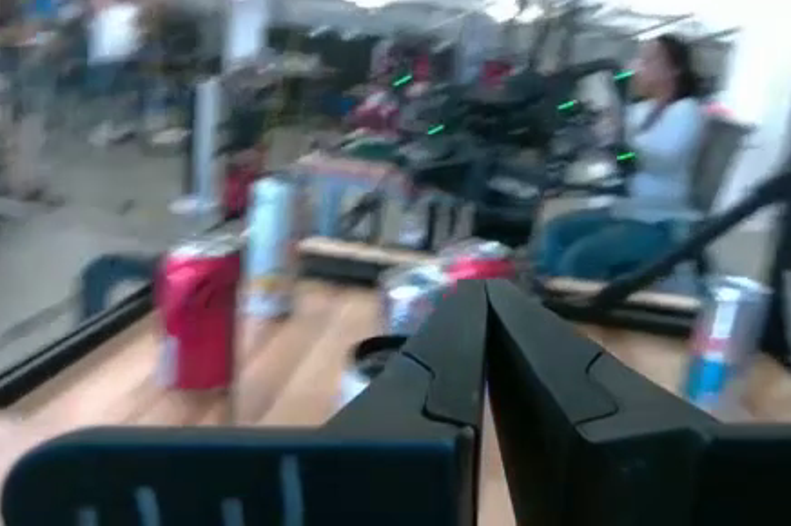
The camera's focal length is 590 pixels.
The longest measurement of the can at 196,280 is around 123 millimetres.
For the can at 196,280, the width is 61 millimetres.
The can at 196,280 sits 459 millimetres from the camera.
